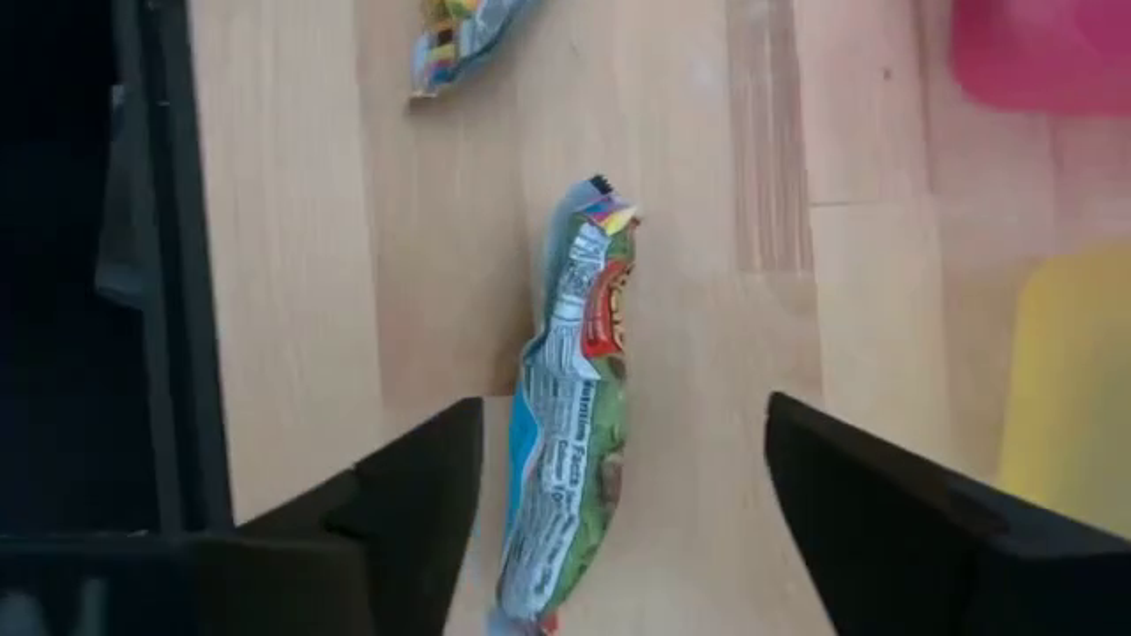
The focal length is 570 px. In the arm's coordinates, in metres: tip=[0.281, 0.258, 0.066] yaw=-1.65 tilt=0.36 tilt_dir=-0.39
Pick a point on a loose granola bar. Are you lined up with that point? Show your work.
Loose granola bar: pixel (569, 424)
Where the gripper would land: (595, 393)
Error right in the image ~ -0.006 m
Error up in the image ~ -0.009 m
Image right, in the arm's axes = (cos(yaw), sin(yaw)) = (cos(-1.65), sin(-1.65)) = (-0.079, -0.997)
Image up, in the arm's axes = (-sin(yaw), cos(yaw)) = (0.997, -0.079)
Move = error right * image right + error up * image up = -0.006 * (-0.079, -0.997) + (-0.009) * (0.997, -0.079) = (-0.008, 0.007) m
Target = tip + move = (0.281, 0.258) + (-0.008, 0.007) = (0.273, 0.265) m
Distance to move = sqrt((-0.008)**2 + 0.007**2) = 0.011 m
Lined up (within 0.02 m)? 0.011 < 0.02, so yes
